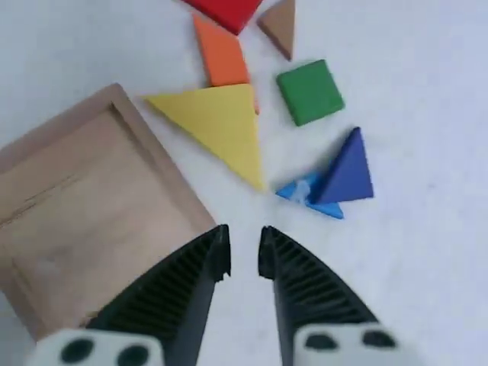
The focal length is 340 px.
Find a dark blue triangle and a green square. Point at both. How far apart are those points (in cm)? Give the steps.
Dark blue triangle: at (347, 171), depth ≈ 21.9 cm
Green square: at (310, 91), depth ≈ 22.5 cm
Gap in the image plane ≈ 5.7 cm
Depth gap = 22.5 - 21.9 = 0.6 cm
Total distance = √(gap in the image plane² + depth gap²) = √(5.7² + 0.6²) = 5.7 cm
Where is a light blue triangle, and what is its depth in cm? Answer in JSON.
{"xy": [305, 194], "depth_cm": 22.4}
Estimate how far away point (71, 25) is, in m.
0.217
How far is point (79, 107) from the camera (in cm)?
21.3
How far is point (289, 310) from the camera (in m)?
0.087
